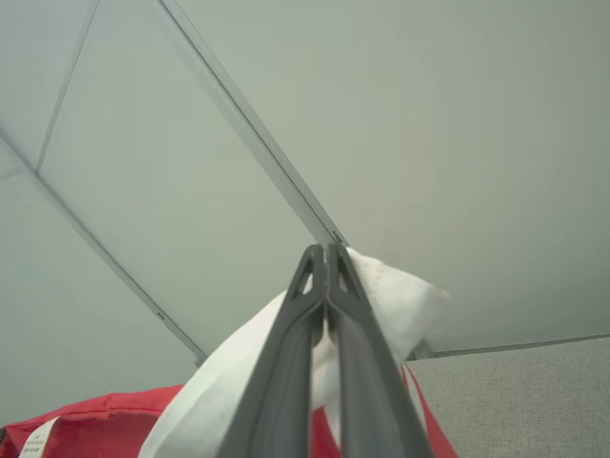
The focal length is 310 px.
I wonder if point 243,67 is further away from the camera than point 290,245. (Y/N)
Answer: N.
I wonder if point 350,78 is further away from the camera than point 587,420. (Y/N)
Answer: Y.
I wonder if point 260,264 is further away from the camera than point 504,196. (Y/N)
Answer: Y.
From this vantage point, how far off is point 338,35? Roughly is fine.
Answer: 19 inches.
